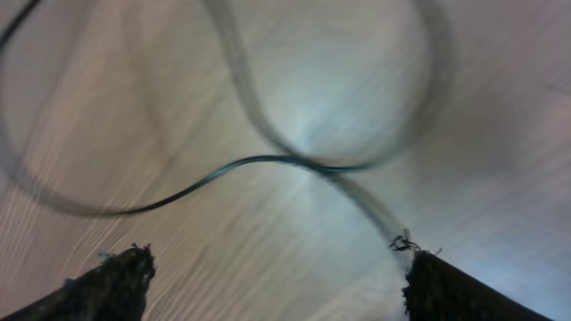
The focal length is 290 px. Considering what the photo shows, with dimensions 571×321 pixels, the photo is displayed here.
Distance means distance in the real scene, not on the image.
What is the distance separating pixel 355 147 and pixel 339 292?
0.424 feet

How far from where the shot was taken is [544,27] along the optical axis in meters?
0.185

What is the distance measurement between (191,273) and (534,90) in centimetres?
33.3

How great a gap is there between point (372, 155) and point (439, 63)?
0.266ft

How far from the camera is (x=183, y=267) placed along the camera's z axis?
1.007ft

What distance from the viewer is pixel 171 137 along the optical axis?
0.288 metres

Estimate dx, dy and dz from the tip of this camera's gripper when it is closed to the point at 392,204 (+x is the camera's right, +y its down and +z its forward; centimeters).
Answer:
(8.7, 0.2, 13.6)

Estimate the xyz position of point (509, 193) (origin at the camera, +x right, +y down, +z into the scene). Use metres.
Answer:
(0.161, 0.024, 0.204)

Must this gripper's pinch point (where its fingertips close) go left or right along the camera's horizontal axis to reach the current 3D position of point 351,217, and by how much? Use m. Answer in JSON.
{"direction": "right", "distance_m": 0.058}

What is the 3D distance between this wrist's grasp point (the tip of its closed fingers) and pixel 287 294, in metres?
0.200

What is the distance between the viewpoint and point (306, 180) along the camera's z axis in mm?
250

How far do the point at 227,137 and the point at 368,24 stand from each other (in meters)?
0.151

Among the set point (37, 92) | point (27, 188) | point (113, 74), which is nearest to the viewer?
point (113, 74)

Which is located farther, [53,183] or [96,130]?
[53,183]

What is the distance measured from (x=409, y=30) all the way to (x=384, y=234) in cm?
15.8

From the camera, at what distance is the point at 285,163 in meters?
0.254

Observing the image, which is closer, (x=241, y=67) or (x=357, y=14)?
(x=357, y=14)

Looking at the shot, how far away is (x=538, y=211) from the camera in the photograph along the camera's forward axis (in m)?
0.200

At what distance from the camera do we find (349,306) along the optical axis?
0.254 m

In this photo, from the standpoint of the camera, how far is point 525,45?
189 mm

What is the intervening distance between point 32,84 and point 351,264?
16.03 inches

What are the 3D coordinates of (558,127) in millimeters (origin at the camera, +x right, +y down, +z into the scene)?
(182, -21, 190)

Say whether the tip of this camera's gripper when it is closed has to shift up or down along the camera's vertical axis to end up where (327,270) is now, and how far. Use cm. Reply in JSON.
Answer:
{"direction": "down", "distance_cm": 6.4}

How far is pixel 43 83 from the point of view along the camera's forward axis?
1.093ft

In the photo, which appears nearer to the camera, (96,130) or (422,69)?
(422,69)

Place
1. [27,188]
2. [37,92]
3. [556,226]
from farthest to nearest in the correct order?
1. [27,188]
2. [37,92]
3. [556,226]

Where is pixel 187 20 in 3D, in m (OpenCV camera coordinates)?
(-0.088, -0.128, 0.264)
